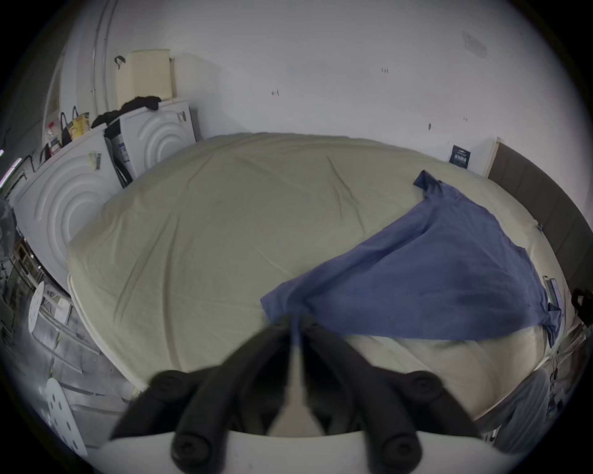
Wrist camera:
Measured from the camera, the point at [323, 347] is 6.9 cm away.
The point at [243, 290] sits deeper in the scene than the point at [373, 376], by 15.1 cm.
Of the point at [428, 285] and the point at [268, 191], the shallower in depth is the point at [428, 285].
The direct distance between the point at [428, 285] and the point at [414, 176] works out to 44.3 cm.
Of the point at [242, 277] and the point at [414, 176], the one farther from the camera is the point at [414, 176].
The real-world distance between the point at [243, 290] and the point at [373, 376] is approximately 17.7 cm.
